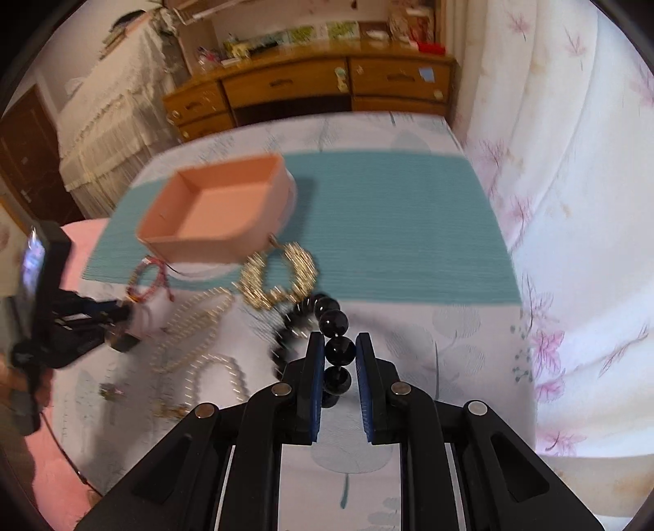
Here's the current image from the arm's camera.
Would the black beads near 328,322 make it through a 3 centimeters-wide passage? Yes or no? yes
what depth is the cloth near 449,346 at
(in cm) 18.2 centimeters or so.
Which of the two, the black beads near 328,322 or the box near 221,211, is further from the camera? The farther one is the box.
